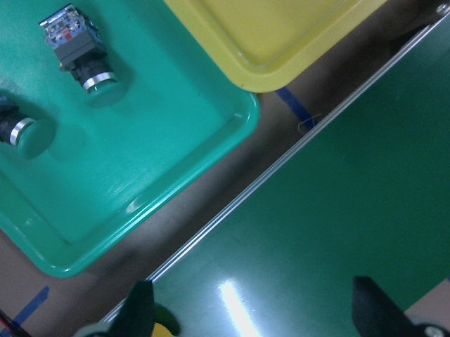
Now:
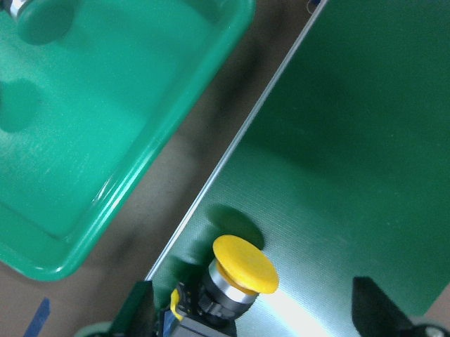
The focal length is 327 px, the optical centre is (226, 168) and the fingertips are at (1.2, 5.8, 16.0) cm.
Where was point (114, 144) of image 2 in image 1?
[131, 187]
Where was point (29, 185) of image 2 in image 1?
[60, 201]
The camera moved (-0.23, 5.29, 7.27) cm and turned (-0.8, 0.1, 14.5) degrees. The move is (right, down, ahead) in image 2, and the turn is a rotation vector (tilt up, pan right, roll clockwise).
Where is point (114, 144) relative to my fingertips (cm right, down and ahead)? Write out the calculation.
In image 1: (131, 187)
Lens distortion: small
Without the rotation = (131, 187) rotated by (0.8, -0.1, -14.5) degrees = (138, 206)
Parallax in y = 206 - 144 = 62 px
Pixels from centre = 206 - 168 = 38 px
Depth = (focal length · move down - pixels from centre · move ahead) / parallax = (327 · 5.29 - 38 · 7.27) / 62 = (1729.83 - 276.26) / 62 = 1453.57 / 62 = 23.4 cm
Right of the camera = (x - centre x) · depth / focal length = (114 - 226) · 23.4 / 327 = -8.0 cm
Down from the camera = (y - centre y) · depth / focal length = (144 - 168) · 23.4 / 327 = -1.7 cm
From the fingertips = (right, down, depth) - fingertips = (-8.0, -1.7, 23.4) - (1.2, 5.8, 16.0) = (-9.2, -7.5, 7.4) cm
Between the fingers? no
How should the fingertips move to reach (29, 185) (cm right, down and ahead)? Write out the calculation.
In image 1: (60, 201)
Lens distortion: small
Without the rotation = (60, 201) rotated by (0.8, -0.1, -14.5) degrees = (73, 237)
Parallax in y = 237 - 185 = 52 px
Pixels from centre = 237 - 168 = 69 px
Depth = (focal length · move down - pixels from centre · move ahead) / parallax = (327 · 5.29 - 69 · 7.27) / 52 = (1729.83 - 501.63) / 52 = 1228.2 / 52 = 23.6 cm
Right of the camera = (x - centre x) · depth / focal length = (29 - 226) · 23.6 / 327 = -14.2 cm
Down from the camera = (y - centre y) · depth / focal length = (185 - 168) · 23.6 / 327 = 1.2 cm
From the fingertips = (right, down, depth) - fingertips = (-14.2, 1.2, 23.6) - (1.2, 5.8, 16.0) = (-15.4, -4.6, 7.6) cm
Between the fingers? no
